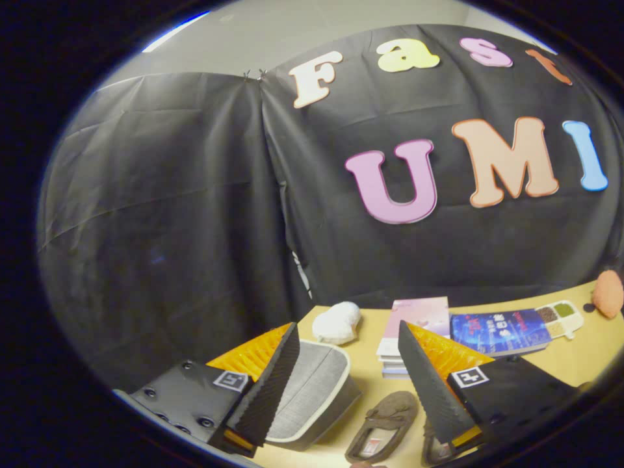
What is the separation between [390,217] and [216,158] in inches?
27.56

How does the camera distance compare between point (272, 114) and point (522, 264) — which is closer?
point (522, 264)

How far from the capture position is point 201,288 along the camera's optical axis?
611 mm

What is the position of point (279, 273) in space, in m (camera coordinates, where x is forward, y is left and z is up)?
(0.866, 0.140, -0.184)

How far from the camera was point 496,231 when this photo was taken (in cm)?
51.2

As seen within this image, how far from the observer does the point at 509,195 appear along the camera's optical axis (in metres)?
0.449

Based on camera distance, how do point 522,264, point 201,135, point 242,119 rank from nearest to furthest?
point 522,264, point 201,135, point 242,119

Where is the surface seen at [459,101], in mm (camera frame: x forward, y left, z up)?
(435, -439, 518)

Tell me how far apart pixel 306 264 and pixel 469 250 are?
2.252ft

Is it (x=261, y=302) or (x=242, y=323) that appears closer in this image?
(x=242, y=323)

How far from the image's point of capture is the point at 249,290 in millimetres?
771

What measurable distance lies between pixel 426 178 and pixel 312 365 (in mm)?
695

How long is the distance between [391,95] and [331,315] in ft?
2.820

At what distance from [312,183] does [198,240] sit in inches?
19.73

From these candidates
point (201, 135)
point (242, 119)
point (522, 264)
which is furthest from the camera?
point (242, 119)

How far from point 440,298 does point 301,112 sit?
935 mm

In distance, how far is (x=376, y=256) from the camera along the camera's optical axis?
0.807m

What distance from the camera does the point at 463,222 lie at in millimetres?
578

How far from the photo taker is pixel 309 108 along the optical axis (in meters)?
0.741

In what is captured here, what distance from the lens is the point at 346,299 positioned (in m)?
0.920

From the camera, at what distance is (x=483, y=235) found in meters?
0.545

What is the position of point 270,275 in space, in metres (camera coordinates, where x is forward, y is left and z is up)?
(0.839, 0.174, -0.190)

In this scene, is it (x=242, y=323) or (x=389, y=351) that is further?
(x=242, y=323)
